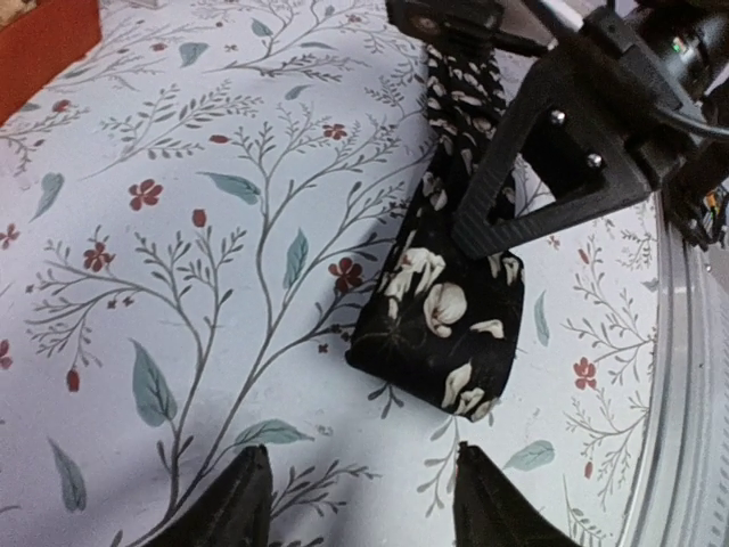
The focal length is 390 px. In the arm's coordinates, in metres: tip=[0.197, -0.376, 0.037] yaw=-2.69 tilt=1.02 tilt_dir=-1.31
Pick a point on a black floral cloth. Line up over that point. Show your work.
Black floral cloth: at (436, 331)
Going straight down, the gripper lands at: (334, 468)
Error right in the picture ≈ 0.024 m
Error up in the picture ≈ 0.041 m
Picture right, in the arm's axes = (cos(yaw), sin(yaw)) = (cos(-2.69), sin(-2.69)) = (-0.900, -0.436)
Picture up, in the arm's axes = (-sin(yaw), cos(yaw)) = (0.436, -0.900)
Move = error right × picture right + error up × picture up = 0.024 × (-0.900, -0.436) + 0.041 × (0.436, -0.900) = (-0.004, -0.047) m
New position = tip + move = (0.197, -0.376) + (-0.004, -0.047) = (0.193, -0.423) m
Length of the move = √((-0.004)² + (-0.047)²) = 0.047 m
Lined up to begin with (within 0.02 m)? 0.047 ≥ 0.02, so no
